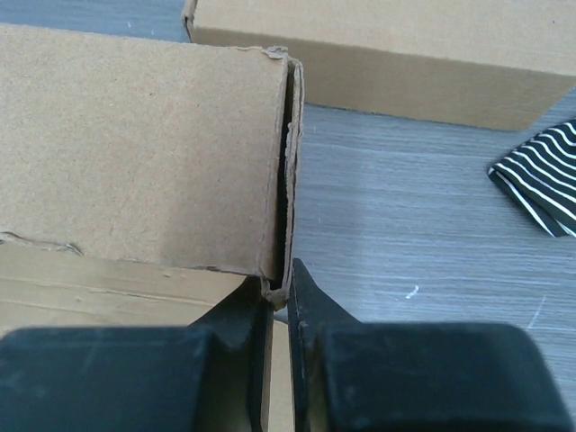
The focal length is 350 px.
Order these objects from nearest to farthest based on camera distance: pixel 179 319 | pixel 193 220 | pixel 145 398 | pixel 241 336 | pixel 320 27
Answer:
1. pixel 145 398
2. pixel 241 336
3. pixel 193 220
4. pixel 320 27
5. pixel 179 319

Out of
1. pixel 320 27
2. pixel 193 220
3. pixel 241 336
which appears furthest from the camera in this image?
pixel 320 27

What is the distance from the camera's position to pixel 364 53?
228mm

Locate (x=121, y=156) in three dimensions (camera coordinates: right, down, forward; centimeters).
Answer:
(-4.3, -1.7, 9.3)

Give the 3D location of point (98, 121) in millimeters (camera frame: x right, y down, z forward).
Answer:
(-51, -27, 97)

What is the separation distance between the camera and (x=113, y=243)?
86mm

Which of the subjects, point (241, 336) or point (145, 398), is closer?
point (145, 398)

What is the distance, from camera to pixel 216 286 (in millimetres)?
259

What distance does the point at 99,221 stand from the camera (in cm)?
8.7

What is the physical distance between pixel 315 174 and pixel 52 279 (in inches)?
8.26

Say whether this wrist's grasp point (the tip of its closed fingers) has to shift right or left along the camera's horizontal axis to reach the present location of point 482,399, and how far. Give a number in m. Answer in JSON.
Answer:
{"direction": "right", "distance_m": 0.019}

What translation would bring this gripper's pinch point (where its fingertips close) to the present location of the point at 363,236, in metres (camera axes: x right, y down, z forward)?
(0.062, -0.006, 0.116)

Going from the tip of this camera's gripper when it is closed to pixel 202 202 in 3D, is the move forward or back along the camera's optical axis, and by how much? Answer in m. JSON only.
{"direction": "back", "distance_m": 0.060}

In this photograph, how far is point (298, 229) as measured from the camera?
26.5 cm

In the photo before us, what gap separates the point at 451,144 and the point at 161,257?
26.3 centimetres

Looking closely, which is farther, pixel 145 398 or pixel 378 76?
pixel 378 76

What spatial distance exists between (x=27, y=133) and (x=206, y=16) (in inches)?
6.61

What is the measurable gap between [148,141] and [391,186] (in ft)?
0.703

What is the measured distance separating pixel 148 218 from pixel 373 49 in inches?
7.77

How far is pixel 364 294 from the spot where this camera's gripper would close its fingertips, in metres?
0.130

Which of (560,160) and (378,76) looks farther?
(560,160)

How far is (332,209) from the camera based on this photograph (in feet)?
0.880

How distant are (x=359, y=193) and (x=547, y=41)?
0.503 feet

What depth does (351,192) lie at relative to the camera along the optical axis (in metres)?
0.271

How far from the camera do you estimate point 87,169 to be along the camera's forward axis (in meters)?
0.092

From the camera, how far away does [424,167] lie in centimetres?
27.5

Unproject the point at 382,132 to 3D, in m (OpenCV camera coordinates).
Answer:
(0.078, -0.069, 0.280)
